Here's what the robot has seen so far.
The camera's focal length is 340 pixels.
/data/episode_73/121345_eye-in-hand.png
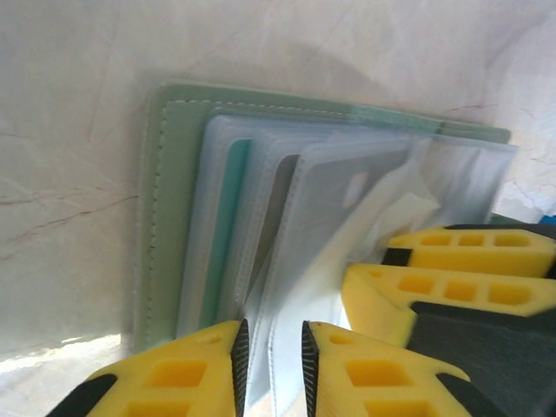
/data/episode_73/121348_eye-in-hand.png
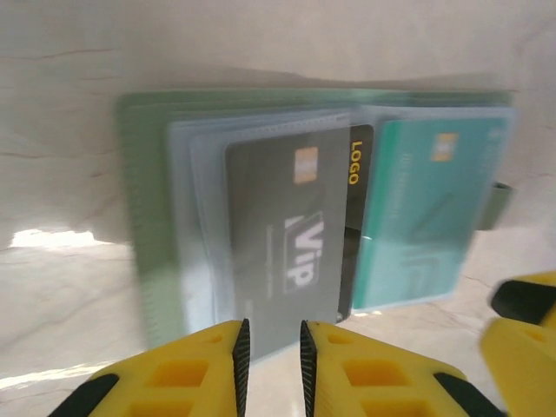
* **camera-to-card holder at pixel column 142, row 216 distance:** 0.11 m.
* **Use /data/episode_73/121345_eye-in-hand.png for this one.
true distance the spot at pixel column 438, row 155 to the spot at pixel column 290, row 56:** 0.08 m.
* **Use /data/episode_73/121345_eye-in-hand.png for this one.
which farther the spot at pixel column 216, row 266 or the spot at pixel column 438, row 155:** The spot at pixel column 438, row 155.
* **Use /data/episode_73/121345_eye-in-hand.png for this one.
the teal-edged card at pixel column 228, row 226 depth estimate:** 0.08 m.
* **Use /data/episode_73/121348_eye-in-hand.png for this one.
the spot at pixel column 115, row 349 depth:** 0.13 m.
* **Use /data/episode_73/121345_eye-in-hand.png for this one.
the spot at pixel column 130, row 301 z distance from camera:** 0.09 m.
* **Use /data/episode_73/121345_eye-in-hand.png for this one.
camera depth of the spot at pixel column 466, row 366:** 0.09 m.
